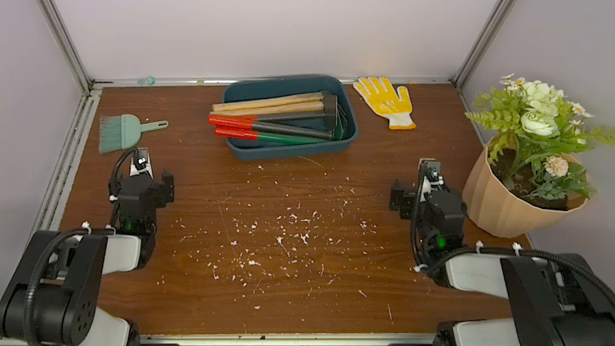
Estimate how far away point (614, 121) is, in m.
0.727
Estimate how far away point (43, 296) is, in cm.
45.4
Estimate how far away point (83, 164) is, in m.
1.069
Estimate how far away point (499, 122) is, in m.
0.750
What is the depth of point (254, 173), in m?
1.026
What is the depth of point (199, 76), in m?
1.288
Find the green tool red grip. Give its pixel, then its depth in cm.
(228, 134), 99.5 cm
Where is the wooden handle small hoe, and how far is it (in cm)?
(329, 103), 113.5 cm
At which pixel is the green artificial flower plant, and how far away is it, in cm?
(538, 143), 74.4 cm
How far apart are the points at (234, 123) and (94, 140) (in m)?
0.415
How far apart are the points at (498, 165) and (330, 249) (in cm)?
40.7
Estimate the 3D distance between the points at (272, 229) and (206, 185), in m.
0.206
